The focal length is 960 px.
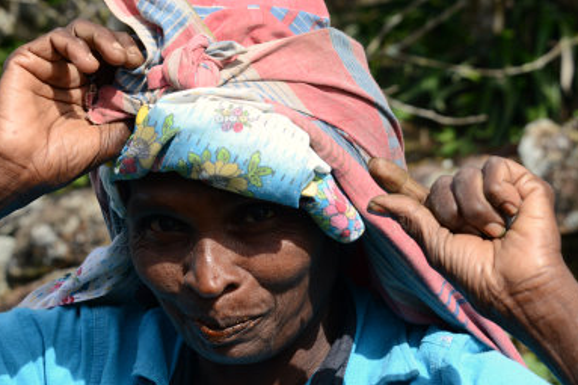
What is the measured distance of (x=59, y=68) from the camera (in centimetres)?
188

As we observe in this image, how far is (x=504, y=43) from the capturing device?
4.64m

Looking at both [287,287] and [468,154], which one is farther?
[468,154]

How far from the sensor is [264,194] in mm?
1691

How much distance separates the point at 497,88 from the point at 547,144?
849 millimetres

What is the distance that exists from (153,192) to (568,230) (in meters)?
2.36

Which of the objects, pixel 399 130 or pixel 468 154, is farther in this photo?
pixel 468 154

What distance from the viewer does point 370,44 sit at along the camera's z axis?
15.9 ft

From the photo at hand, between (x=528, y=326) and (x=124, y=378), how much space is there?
0.92 meters

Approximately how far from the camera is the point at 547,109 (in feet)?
14.4

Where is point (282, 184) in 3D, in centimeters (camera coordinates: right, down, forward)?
(-1, -1, 168)

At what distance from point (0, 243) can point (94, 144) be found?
9.12 feet

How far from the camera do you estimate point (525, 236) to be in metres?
1.44

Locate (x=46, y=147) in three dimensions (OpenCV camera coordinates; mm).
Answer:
(-463, -86, 1825)

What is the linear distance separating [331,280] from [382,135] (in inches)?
12.0

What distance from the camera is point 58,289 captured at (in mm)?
2135

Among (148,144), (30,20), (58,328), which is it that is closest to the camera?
(148,144)

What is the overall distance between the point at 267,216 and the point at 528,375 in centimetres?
55

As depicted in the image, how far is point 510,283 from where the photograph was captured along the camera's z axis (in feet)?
4.71

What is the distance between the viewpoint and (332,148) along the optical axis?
5.80 ft

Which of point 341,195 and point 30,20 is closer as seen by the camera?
point 341,195

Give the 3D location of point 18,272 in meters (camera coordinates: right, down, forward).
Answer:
(-1.21, 0.36, 4.27)

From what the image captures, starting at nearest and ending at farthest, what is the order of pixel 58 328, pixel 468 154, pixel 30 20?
pixel 58 328 → pixel 468 154 → pixel 30 20
